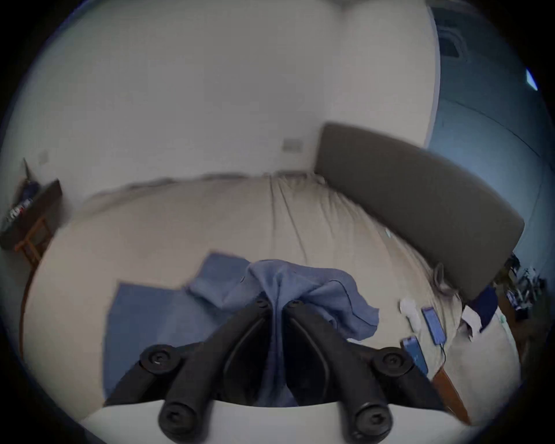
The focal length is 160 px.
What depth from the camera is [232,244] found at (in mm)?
561

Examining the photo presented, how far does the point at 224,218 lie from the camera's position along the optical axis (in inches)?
26.78

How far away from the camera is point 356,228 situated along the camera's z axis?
29.96 inches

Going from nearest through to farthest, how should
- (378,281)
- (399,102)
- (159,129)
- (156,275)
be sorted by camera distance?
(156,275), (378,281), (399,102), (159,129)

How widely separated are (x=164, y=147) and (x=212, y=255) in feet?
2.80

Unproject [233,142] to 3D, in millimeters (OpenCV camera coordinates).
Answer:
(-307, -550, 1019)

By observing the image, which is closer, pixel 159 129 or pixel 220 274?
pixel 220 274

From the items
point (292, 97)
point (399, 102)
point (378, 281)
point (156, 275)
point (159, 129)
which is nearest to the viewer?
point (156, 275)

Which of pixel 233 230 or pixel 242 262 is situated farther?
pixel 233 230

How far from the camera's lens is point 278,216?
0.75 metres

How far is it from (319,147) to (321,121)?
23.2cm

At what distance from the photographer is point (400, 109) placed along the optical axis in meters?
0.61

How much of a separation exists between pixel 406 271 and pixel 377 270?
0.17 m

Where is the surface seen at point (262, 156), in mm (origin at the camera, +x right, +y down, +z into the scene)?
(-114, -500, 1170)

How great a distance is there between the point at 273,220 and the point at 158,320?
56.8 centimetres

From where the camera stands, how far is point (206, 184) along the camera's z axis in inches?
37.18

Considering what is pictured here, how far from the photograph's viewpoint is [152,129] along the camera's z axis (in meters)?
0.72

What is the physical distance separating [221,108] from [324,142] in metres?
0.80

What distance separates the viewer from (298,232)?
0.67 meters

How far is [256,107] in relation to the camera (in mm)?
929

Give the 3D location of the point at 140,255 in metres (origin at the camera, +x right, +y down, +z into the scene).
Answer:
(-0.468, 0.112, 0.427)

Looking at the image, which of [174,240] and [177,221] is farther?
[177,221]

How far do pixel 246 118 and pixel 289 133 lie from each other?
359 mm
